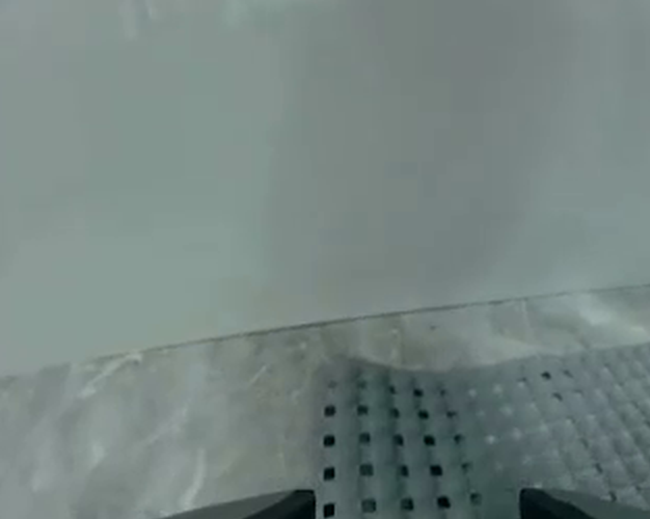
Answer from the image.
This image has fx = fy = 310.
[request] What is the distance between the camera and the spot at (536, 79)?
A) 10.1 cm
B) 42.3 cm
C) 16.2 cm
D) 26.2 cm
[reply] D
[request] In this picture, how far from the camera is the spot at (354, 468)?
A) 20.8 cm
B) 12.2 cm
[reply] A
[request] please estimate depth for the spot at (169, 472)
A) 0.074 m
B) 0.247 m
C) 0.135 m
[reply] B
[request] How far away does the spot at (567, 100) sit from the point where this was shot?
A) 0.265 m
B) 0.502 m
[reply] A
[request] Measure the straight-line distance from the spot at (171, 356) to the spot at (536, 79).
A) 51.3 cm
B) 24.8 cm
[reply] A
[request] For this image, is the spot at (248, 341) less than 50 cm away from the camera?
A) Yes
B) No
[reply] A
